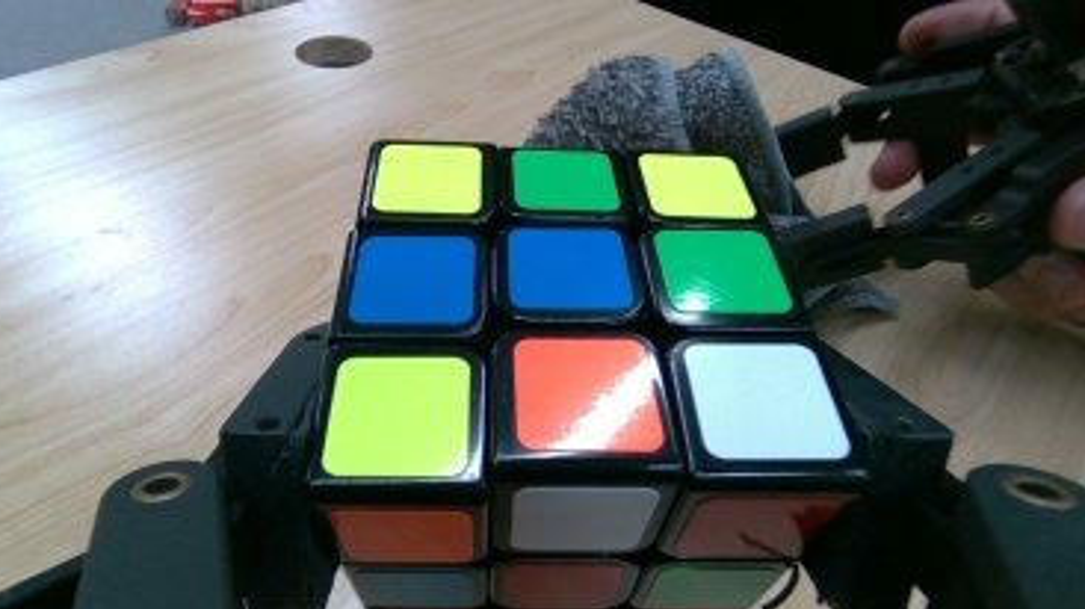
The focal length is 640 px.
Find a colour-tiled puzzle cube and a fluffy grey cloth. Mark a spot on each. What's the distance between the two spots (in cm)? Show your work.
Colour-tiled puzzle cube: at (586, 465), depth ≈ 6.8 cm
Fluffy grey cloth: at (643, 104), depth ≈ 21.3 cm
Offset across the image ≈ 10.4 cm
Depth offset = 21.3 - 6.8 = 14.5 cm
Straight-line distance = √(offset across the image² + depth offset²) = √(10.4² + 14.5²) = 17.8 cm
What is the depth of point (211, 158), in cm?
32.2
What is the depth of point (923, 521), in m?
0.070
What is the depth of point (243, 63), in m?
0.396
